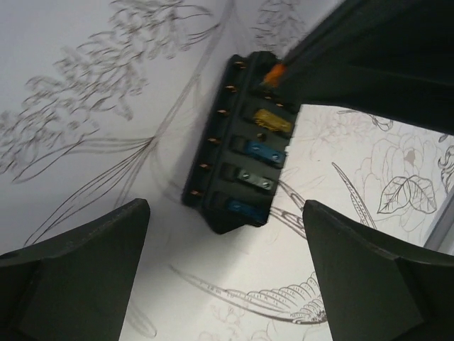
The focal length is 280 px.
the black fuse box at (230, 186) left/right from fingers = Right 0.8 centimetres
